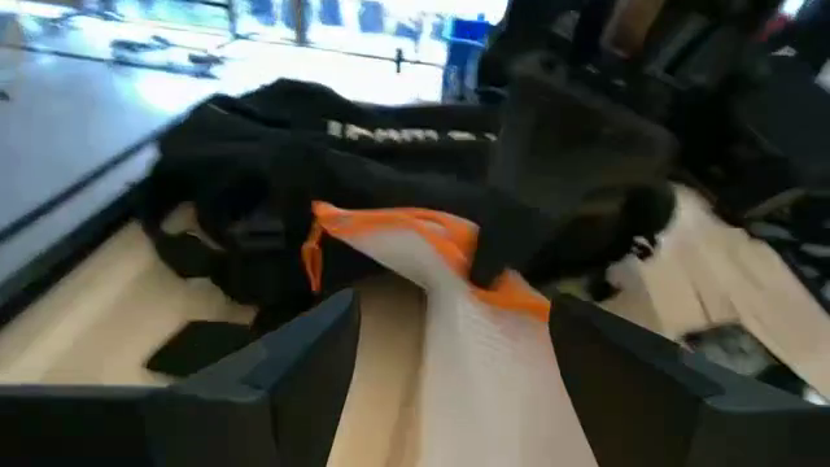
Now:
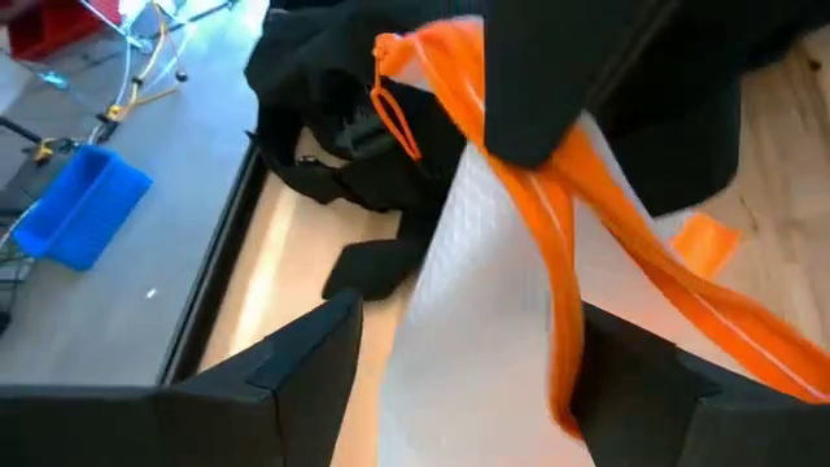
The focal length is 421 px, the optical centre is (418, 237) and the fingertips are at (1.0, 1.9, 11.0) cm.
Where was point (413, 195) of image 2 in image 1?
[274, 297]
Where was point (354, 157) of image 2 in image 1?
[239, 247]
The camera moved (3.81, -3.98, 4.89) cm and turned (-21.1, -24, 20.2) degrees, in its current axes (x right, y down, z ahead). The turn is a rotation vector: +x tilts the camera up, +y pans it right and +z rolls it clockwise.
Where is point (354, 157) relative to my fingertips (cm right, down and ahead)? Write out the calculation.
In image 1: (239, 247)
Lens distortion: small
Corrected for the turn = (239, 247) rotated by (21.1, 24, -20.2) degrees = (407, 123)
Disparity in x = 407 - 354 = 53 px
Pixels from centre = 407 - 418 = -11 px
Depth = (focal length * move right - pixels from centre * move ahead) / disparity = (421 * 3.81 - (-11) * 4.89) / 53 = (1604.01 - (-53.79)) / 53 = 1657.8 / 53 = 31.3 cm
Right of the camera = (x - centre x) * depth / focal length = (354 - 418) * 31.3 / 421 = -4.8 cm
Down from the camera = (y - centre y) * depth / focal length = (157 - 237) * 31.3 / 421 = -5.9 cm
From the fingertips = (right, down, depth) - fingertips = (-4.8, -5.9, 31.3) - (1.0, 1.9, 11.0) = (-5.8, -7.8, 20.3) cm
Between the fingers? no
